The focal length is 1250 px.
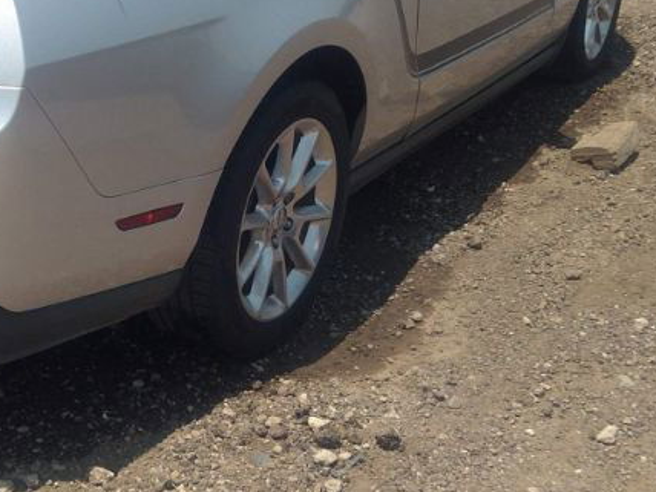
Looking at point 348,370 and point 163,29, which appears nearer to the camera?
point 163,29

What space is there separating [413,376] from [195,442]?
0.68m

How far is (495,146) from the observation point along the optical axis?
5204mm

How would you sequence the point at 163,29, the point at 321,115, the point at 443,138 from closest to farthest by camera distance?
the point at 163,29 < the point at 321,115 < the point at 443,138

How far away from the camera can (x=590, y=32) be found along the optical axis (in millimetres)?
5780

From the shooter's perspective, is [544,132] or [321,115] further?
[544,132]

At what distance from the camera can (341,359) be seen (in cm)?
353

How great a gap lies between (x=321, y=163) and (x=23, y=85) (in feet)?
4.11

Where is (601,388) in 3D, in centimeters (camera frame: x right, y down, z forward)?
(71, 37, 345)

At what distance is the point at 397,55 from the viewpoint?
3.78 metres

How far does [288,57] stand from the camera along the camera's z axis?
125 inches

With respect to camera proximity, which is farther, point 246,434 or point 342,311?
point 342,311

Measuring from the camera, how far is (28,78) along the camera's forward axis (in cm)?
242

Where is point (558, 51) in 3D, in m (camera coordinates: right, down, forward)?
(0.97, -0.83, 5.47)

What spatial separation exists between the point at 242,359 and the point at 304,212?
45 centimetres

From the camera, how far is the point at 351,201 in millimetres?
4596

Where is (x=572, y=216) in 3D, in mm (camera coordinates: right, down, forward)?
(844, -105, 4540)

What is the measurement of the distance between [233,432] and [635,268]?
1625mm

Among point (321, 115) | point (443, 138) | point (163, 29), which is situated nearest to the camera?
point (163, 29)

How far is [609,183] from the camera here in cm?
485

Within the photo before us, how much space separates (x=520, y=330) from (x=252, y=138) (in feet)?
3.57

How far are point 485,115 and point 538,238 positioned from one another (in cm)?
131

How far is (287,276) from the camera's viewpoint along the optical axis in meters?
3.51
